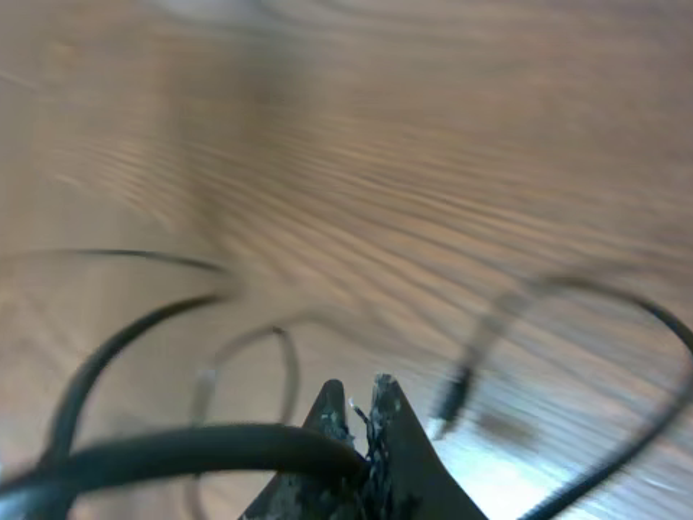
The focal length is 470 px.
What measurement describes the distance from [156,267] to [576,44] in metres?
0.426

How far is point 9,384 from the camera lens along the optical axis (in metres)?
0.730

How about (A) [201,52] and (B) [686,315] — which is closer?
(B) [686,315]

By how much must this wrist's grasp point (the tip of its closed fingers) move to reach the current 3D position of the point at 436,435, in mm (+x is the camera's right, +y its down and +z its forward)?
(52, 67, 176)

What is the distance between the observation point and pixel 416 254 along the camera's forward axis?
0.297 meters

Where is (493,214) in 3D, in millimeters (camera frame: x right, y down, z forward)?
(84, -26, 268)

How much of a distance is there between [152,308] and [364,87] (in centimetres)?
31.5

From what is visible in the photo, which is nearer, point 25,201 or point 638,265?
point 638,265

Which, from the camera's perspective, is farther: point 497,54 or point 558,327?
point 497,54

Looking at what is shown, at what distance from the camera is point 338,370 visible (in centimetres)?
32.3

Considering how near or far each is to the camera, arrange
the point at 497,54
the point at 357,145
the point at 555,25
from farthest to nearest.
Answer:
the point at 357,145 → the point at 497,54 → the point at 555,25

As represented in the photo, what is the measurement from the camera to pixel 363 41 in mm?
350

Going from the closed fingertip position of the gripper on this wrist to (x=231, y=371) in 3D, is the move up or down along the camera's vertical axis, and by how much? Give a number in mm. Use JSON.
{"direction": "down", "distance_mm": 60}

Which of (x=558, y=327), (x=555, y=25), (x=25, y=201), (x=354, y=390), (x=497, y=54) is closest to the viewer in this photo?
(x=354, y=390)

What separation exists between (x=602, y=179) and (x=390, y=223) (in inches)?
5.04

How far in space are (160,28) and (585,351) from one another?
582 millimetres

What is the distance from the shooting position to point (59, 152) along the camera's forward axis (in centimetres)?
73.0

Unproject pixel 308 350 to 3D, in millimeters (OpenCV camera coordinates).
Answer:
(-28, 66, 343)

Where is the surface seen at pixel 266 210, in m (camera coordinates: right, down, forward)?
(-0.067, -0.042, 0.394)

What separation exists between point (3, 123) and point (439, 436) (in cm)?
85.0

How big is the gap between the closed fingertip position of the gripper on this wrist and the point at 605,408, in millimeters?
178

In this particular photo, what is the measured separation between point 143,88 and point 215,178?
0.221 metres

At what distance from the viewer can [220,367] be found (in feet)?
1.332

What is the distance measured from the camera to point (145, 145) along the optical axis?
55.0 centimetres

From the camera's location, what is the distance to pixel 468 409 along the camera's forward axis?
0.262 meters

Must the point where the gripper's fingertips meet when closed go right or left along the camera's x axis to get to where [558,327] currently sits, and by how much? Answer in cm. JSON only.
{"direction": "right", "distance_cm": 10.8}

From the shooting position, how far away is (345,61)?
1.179ft
